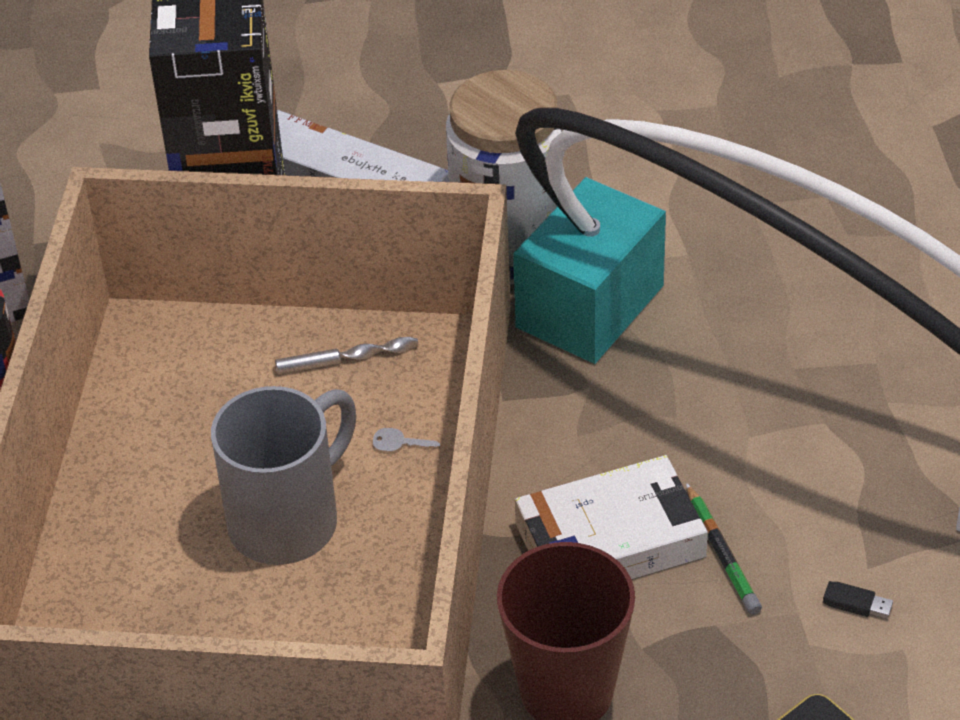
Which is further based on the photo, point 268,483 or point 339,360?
point 339,360

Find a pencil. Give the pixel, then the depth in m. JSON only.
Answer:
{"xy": [725, 555], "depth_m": 1.506}

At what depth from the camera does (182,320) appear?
1.68 metres

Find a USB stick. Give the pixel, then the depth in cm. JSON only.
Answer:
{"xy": [856, 600], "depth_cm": 147.8}

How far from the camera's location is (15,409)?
1473mm

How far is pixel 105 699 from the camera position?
1375 mm

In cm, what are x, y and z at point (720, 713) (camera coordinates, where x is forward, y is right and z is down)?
(143.3, 14.7, 21.6)

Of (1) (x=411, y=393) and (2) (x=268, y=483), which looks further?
(1) (x=411, y=393)

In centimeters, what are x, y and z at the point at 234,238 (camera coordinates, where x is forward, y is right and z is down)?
(163.8, -17.1, -8.5)

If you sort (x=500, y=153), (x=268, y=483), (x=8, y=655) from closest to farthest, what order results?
(x=8, y=655) < (x=268, y=483) < (x=500, y=153)

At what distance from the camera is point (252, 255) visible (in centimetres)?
164.8

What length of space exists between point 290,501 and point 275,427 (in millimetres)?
69

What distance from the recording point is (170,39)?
1551 mm

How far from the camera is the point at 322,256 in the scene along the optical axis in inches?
64.66

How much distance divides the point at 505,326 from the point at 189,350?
22.4 centimetres

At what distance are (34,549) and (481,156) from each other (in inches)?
15.71

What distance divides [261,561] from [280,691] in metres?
0.18

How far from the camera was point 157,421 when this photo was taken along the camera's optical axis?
1.61m

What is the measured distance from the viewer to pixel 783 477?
5.121ft
